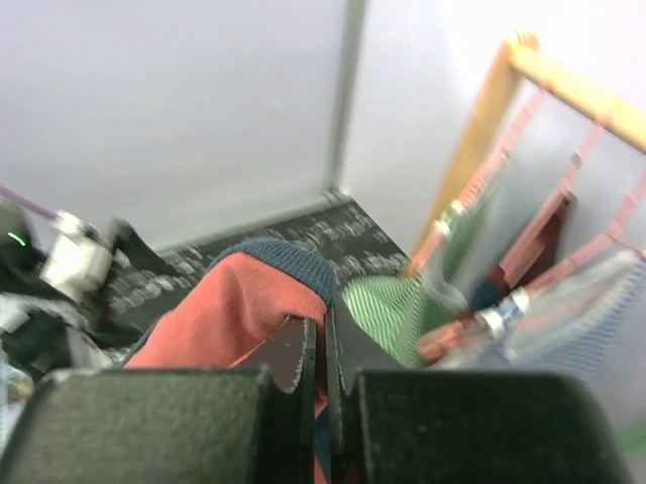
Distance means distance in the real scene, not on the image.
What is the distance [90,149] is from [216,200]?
31.4 centimetres

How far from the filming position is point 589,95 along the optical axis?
1.358 feet

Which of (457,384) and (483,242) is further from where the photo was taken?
(483,242)

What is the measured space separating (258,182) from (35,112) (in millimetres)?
500

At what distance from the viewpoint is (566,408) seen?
0.104 feet

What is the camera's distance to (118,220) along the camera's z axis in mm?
917

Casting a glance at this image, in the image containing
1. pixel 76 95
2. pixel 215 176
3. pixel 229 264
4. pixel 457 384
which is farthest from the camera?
pixel 215 176

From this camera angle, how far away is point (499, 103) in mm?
525

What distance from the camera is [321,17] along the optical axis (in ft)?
2.784

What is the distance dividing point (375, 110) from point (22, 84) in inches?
27.28

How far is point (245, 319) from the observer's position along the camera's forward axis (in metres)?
0.123

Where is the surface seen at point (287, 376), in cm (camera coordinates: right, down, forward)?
(-0.7, 2.3, 7.0)

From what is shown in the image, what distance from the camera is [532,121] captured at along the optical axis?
0.619 meters

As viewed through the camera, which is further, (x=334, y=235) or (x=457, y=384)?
(x=334, y=235)

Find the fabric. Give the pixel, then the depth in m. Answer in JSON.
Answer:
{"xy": [233, 304], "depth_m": 0.123}

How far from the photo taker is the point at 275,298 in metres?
0.118

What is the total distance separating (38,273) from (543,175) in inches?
28.03

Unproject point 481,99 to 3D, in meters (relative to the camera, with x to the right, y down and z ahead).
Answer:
(0.204, -0.194, 0.518)
